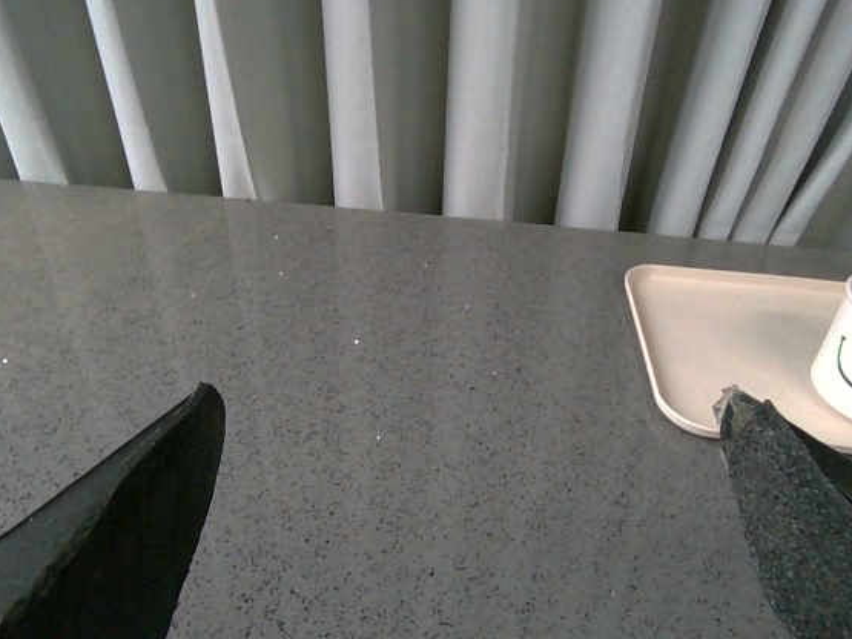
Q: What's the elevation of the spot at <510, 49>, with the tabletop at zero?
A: 191 millimeters.
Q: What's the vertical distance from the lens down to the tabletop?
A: 306 millimeters.
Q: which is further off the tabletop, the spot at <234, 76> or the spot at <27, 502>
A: The spot at <234, 76>.
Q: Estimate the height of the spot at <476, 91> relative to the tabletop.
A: 147 millimeters.
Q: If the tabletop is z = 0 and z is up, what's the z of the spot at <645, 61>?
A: 186 millimeters.
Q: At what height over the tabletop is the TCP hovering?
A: 235 millimeters.
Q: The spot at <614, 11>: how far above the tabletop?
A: 228 millimeters.
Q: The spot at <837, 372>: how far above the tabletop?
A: 32 millimeters.
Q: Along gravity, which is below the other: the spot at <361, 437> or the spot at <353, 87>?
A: The spot at <361, 437>.
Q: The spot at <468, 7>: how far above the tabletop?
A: 226 millimeters.
